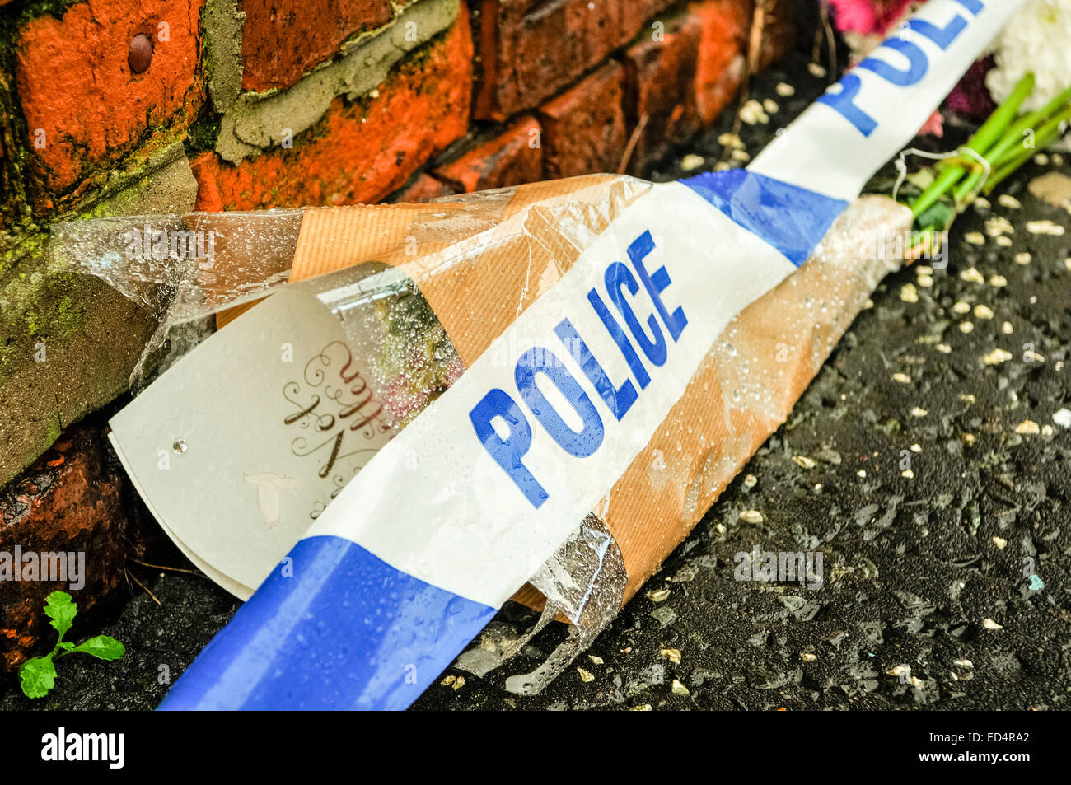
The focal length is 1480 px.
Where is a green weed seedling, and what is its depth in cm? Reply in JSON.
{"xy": [63, 623], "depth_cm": 64.2}
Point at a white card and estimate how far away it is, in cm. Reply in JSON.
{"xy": [252, 436], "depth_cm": 68.6}
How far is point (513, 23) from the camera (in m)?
0.810
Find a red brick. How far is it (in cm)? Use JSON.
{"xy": [357, 139], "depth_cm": 74.4}
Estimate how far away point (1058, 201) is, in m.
0.984
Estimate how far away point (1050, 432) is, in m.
0.797
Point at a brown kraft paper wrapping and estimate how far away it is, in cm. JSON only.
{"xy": [547, 252], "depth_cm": 67.9}
